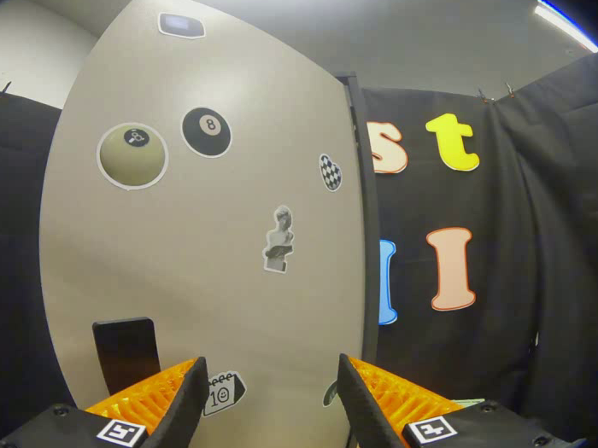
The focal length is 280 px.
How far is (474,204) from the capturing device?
2.886 ft

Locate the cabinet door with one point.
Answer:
(200, 276)

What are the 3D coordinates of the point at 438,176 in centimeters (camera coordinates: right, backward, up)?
(52.4, -91.8, 21.1)

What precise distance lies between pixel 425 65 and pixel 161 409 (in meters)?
1.59

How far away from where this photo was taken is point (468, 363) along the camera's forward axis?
762mm

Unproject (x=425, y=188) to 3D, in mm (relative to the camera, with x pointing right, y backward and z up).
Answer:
(461, -911, 154)

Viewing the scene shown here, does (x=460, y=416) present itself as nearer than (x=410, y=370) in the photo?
Yes

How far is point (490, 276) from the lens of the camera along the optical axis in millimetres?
814

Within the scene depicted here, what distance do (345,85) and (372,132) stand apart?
1.931 feet

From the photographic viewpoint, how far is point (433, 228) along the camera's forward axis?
2.884ft

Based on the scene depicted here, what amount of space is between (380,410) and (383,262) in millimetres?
811

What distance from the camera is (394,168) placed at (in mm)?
920

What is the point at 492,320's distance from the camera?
77.6 centimetres

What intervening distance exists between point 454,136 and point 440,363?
998 millimetres

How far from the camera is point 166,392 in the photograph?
9.2 cm

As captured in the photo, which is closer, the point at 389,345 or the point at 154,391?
the point at 154,391

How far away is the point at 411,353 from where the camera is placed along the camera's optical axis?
0.80 m

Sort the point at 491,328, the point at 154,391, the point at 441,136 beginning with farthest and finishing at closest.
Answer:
the point at 441,136 → the point at 491,328 → the point at 154,391
